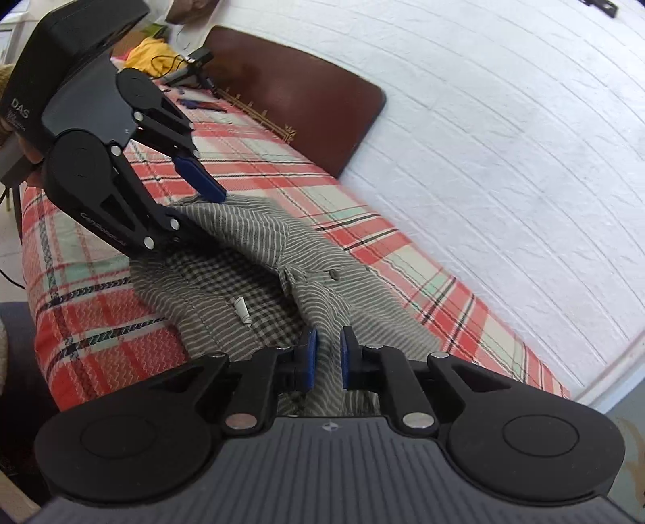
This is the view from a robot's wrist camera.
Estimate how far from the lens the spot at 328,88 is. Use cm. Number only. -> 67.5
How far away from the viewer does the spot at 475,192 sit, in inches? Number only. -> 22.1
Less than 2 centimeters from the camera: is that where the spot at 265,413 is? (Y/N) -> N.
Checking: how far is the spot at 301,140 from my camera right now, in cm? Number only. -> 74.3
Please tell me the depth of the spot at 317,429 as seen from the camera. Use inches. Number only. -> 2.2
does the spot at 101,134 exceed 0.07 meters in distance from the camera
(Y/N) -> Y.
